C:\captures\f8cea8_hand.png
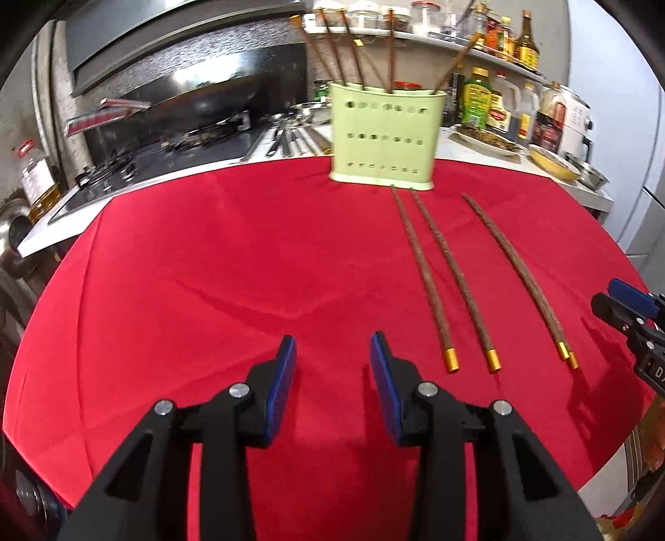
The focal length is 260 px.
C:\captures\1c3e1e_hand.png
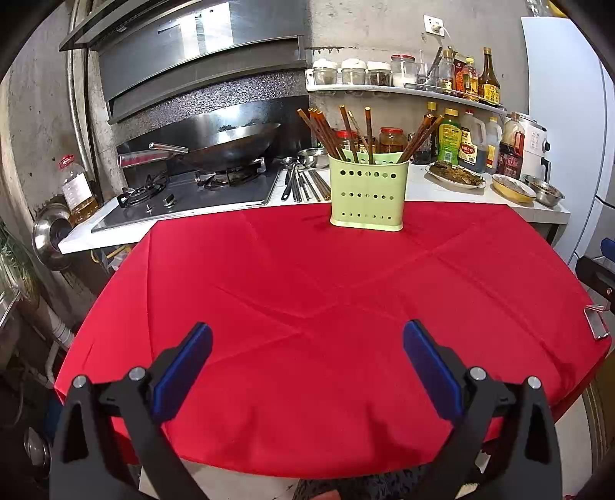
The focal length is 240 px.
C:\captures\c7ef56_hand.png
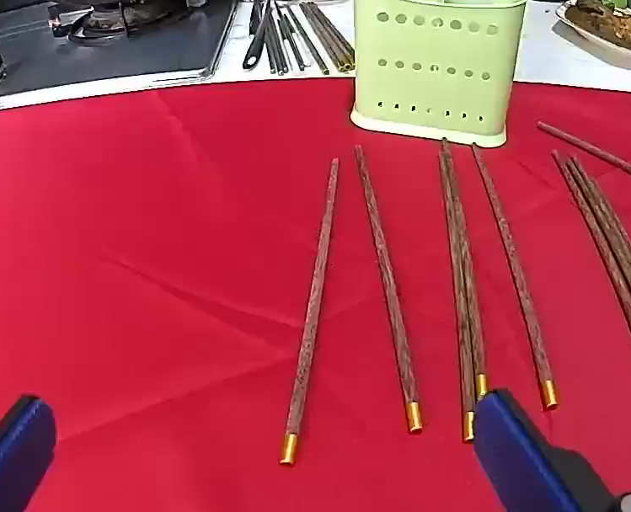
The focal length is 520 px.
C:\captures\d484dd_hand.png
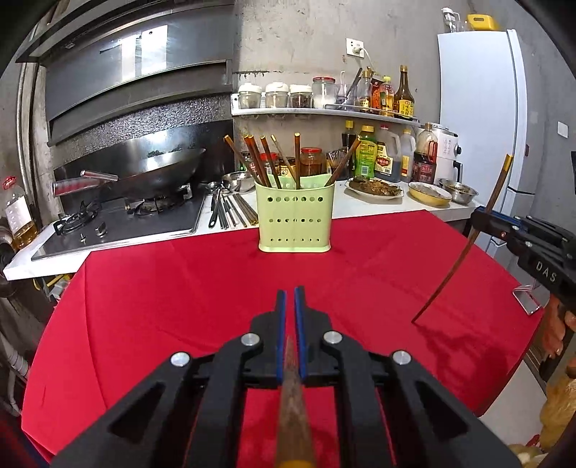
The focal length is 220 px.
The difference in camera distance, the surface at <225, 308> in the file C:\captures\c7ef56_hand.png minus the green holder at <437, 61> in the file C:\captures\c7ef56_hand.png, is -3 inches.
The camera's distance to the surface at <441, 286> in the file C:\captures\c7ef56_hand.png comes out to 13 inches.
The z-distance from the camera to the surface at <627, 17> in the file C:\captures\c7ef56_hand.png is 26 inches.
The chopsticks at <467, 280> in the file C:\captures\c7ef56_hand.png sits 13 inches from the camera.
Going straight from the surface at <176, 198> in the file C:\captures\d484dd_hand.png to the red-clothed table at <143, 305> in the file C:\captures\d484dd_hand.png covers 17 inches.
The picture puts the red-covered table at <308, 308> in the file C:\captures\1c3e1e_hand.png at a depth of 12 inches.
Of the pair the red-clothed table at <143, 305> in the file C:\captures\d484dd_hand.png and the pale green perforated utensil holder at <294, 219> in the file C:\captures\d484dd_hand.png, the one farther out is the pale green perforated utensil holder.
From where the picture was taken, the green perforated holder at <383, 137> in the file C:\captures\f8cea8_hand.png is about 11 inches away.
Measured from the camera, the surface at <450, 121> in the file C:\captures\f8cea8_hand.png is 25 inches away.
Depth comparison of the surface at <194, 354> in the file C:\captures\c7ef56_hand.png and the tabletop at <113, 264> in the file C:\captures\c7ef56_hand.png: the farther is the tabletop at <113, 264> in the file C:\captures\c7ef56_hand.png.
